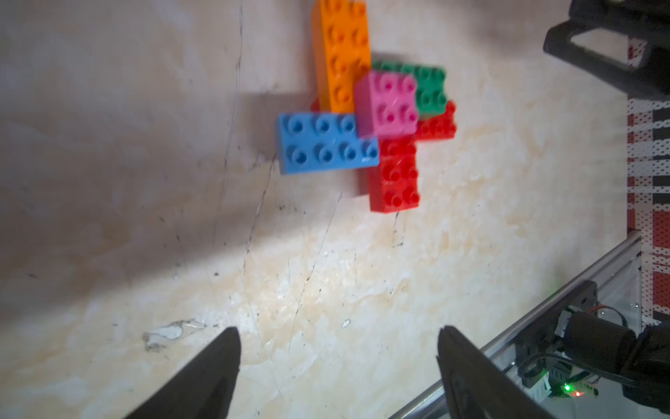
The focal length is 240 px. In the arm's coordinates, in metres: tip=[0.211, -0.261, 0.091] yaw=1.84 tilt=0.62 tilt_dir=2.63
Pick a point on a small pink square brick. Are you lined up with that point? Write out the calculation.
Small pink square brick: pixel (385, 92)
Where the gripper would land if lowered vertically: (284, 274)
Error right in the image ≈ 0.043 m
Error up in the image ≈ 0.108 m
Image right, in the arm's axes = (cos(yaw), sin(yaw)) = (cos(1.84), sin(1.84)) = (-0.266, 0.964)
Image up, in the arm's axes = (-sin(yaw), cos(yaw)) = (-0.964, -0.266)
Move = error right × image right + error up × image up = 0.043 × (-0.266, 0.964) + 0.108 × (-0.964, -0.266) = (-0.116, 0.013) m
Target = tip + move = (0.211, -0.261) + (-0.116, 0.013) = (0.095, -0.248) m
Length of the move = √((-0.116)² + 0.013²) = 0.117 m
Lined up (within 0.02 m)? 0.117 ≥ 0.02, so no
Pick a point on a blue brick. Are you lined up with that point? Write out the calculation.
Blue brick: pixel (319, 144)
Where the gripper would land if lowered vertically: (284, 274)
Error right in the image ≈ 0.012 m
Error up in the image ≈ 0.083 m
Image right, in the arm's axes = (cos(yaw), sin(yaw)) = (cos(1.84), sin(1.84)) = (-0.266, 0.964)
Image up, in the arm's axes = (-sin(yaw), cos(yaw)) = (-0.964, -0.266)
Move = error right × image right + error up × image up = 0.012 × (-0.266, 0.964) + 0.083 × (-0.964, -0.266) = (-0.083, -0.011) m
Target = tip + move = (0.211, -0.261) + (-0.083, -0.011) = (0.128, -0.272) m
Length of the move = √((-0.083)² + (-0.011)²) = 0.084 m
Lined up (within 0.02 m)? 0.084 ≥ 0.02, so no
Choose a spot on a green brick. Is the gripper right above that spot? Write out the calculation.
Green brick: pixel (431, 98)
Where the gripper would land if lowered vertically: (284, 274)
Error right in the image ≈ 0.095 m
Error up in the image ≈ 0.120 m
Image right, in the arm's axes = (cos(yaw), sin(yaw)) = (cos(1.84), sin(1.84)) = (-0.266, 0.964)
Image up, in the arm's axes = (-sin(yaw), cos(yaw)) = (-0.964, -0.266)
Move = error right × image right + error up × image up = 0.095 × (-0.266, 0.964) + 0.120 × (-0.964, -0.266) = (-0.141, 0.060) m
Target = tip + move = (0.211, -0.261) + (-0.141, 0.060) = (0.070, -0.201) m
Length of the move = √((-0.141)² + 0.060²) = 0.153 m
Lined up (within 0.02 m)? 0.153 ≥ 0.02, so no
